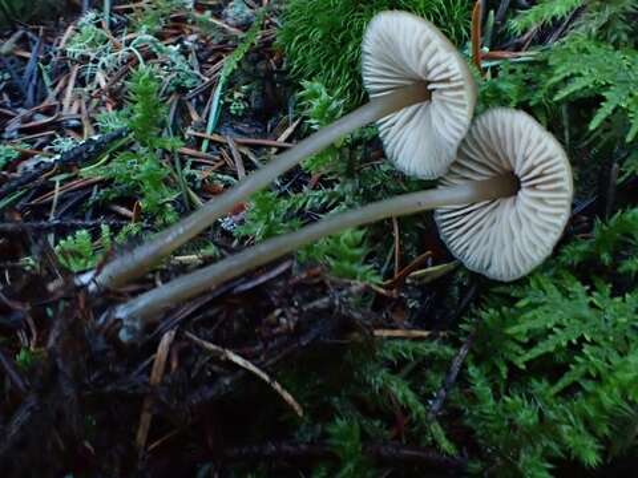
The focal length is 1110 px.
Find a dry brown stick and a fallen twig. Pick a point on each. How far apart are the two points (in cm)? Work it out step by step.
Dry brown stick: pixel (153, 383), depth ≈ 16.1 cm
Fallen twig: pixel (249, 368), depth ≈ 16.2 cm
Gap in the image plane ≈ 1.4 cm
Depth gap = 16.2 - 16.1 = 0.1 cm
Total distance = √(gap in the image plane² + depth gap²) = √(1.4² + 0.1²) = 1.4 cm
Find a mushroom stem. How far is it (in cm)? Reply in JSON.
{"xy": [301, 238], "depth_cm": 16.8}
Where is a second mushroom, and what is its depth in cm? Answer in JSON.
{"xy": [469, 213], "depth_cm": 18.7}
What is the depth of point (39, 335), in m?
0.16
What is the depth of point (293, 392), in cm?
16.8
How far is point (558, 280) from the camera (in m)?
0.18
